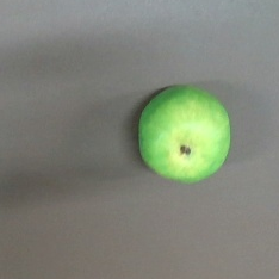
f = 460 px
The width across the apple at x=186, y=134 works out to 0.076 m.
